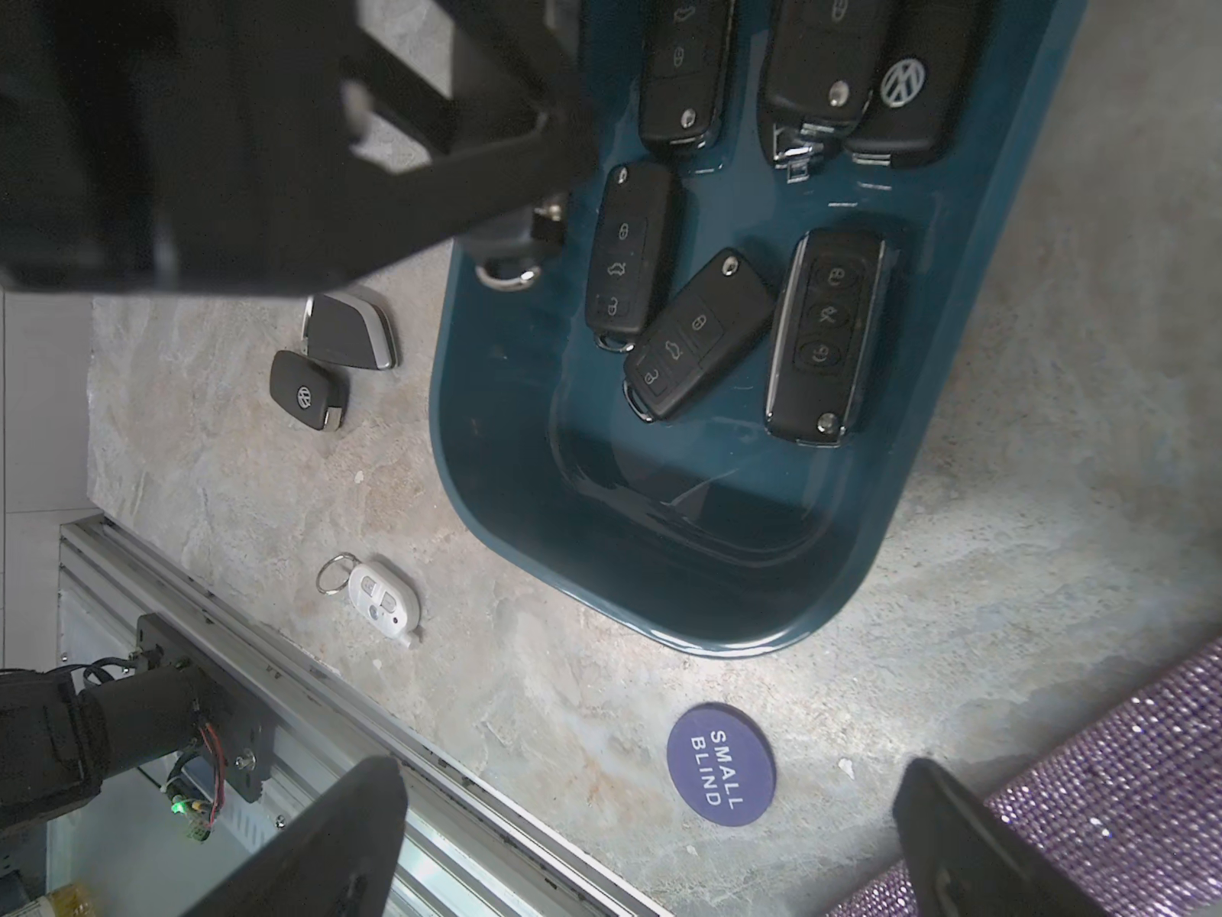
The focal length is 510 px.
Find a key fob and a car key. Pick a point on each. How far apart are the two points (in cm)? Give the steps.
Key fob: at (703, 332), depth ≈ 20.0 cm
Car key: at (632, 231), depth ≈ 21.2 cm
Gap in the image plane ≈ 5.1 cm
Depth gap = 21.2 - 20.0 = 1.2 cm
Total distance = sqrt(gap in the image plane^2 + depth gap^2) = sqrt(5.1^2 + 1.2^2) = 5.2 cm
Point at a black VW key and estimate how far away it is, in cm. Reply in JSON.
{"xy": [903, 135], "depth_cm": 16.4}
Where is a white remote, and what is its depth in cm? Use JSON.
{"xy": [383, 597], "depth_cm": 31.1}
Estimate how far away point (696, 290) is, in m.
0.201
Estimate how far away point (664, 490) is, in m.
0.229
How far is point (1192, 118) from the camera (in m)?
0.148
